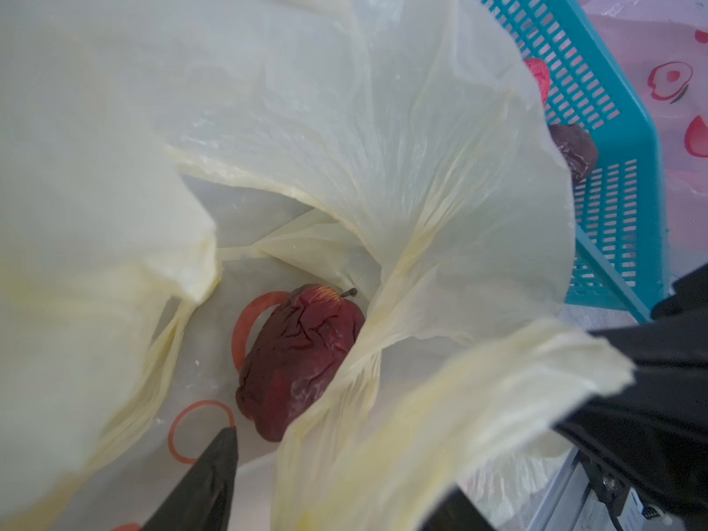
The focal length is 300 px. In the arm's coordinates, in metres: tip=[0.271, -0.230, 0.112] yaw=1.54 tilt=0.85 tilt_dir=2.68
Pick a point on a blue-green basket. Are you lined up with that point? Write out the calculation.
Blue-green basket: at (621, 246)
Where the gripper would land if it went straight down: (267, 410)
Offset right in the picture ~ 0.328 m
Offset up in the picture ~ 0.120 m
Picture right, in the arm's axes = (cos(yaw), sin(yaw)) = (cos(1.54), sin(1.54)) = (0.031, 1.000)
Picture up, in the arm's axes = (-sin(yaw), cos(yaw)) = (-1.000, 0.031)
Move = offset right * picture right + offset up * picture up = 0.328 * (0.031, 1.000) + 0.120 * (-1.000, 0.031) = (-0.110, 0.332) m
Target = tip + move = (0.271, -0.230) + (-0.110, 0.332) = (0.161, 0.102) m
Length of the move = sqrt((-0.110)**2 + 0.332**2) = 0.350 m
Lined up (within 0.02 m)? 0.350 >= 0.02, so no
